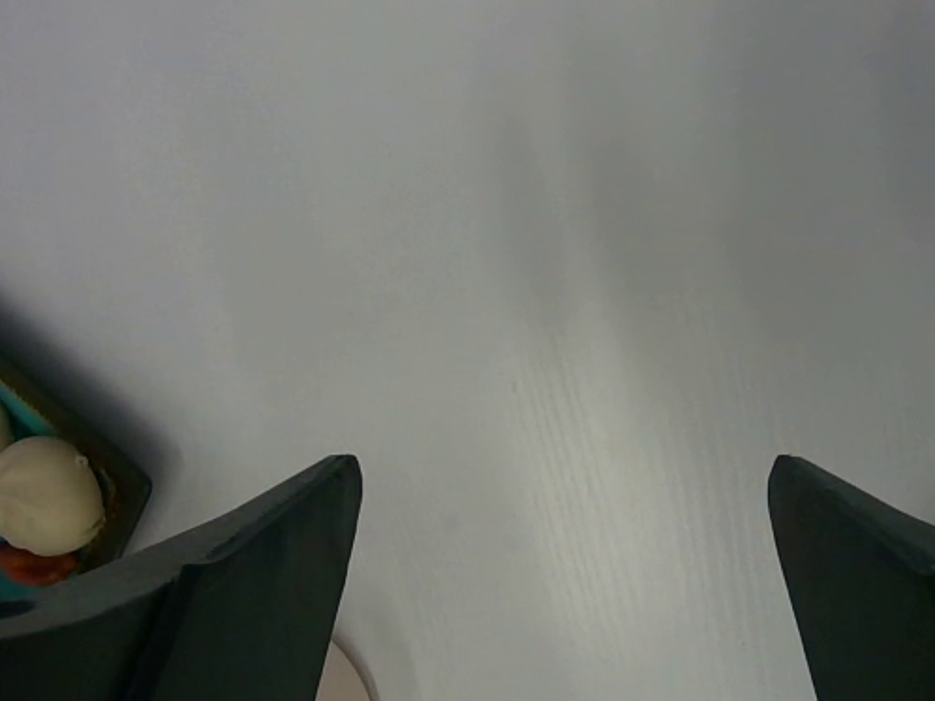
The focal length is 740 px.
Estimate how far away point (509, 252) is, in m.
0.28
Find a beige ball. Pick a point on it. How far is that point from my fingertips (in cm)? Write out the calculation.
Where the fingertips would meet: pixel (562, 474), depth ≈ 14.9 cm
Beige ball: pixel (44, 506), depth ≈ 33.5 cm
Forward = object depth - fingertip depth = 33.5 - 14.9 = 18.6 cm
Right of the fingertips ≈ -24.1 cm
Down from the fingertips ≈ 4.0 cm
Straight-line distance = √(forward² + right² + down²) = √(18.6² + (-24.1)² + 4.0²) = 30.7 cm
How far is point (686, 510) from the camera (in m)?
0.28
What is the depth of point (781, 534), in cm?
14.2
